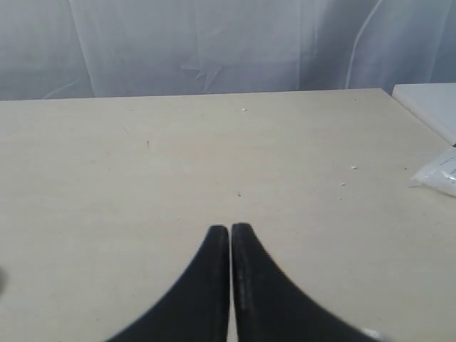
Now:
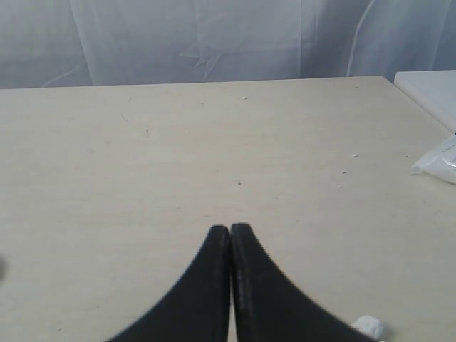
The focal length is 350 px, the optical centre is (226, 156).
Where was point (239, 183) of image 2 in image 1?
[239, 194]
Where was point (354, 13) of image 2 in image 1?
[352, 27]
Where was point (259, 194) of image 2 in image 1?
[259, 206]
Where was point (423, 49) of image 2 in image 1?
[421, 62]
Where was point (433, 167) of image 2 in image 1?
[432, 179]
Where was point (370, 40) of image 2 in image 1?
[368, 53]
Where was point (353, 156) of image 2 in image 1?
[353, 168]
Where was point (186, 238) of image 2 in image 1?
[186, 249]
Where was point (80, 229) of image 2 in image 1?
[79, 240]
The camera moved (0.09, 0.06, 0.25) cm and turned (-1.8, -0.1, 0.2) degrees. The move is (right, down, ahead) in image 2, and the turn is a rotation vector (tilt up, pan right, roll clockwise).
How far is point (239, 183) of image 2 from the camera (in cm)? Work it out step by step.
Match in image 1: (239, 194)
Lens distortion: small
Without the rotation = (239, 194) rotated by (1.8, 0.1, -0.2) degrees = (240, 183)
Parallax in x = 240 − 239 = 1 px, too small to triangulate
Depth ≈ 41.5 cm
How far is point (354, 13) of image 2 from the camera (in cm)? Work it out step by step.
Match in image 1: (352, 27)
Lens distortion: small
Without the rotation = (352, 27) rotated by (1.8, 0.1, -0.2) degrees = (354, 14)
Parallax in y = 14 − 13 = 1 px, too small to triangulate
Depth ≈ 74.0 cm
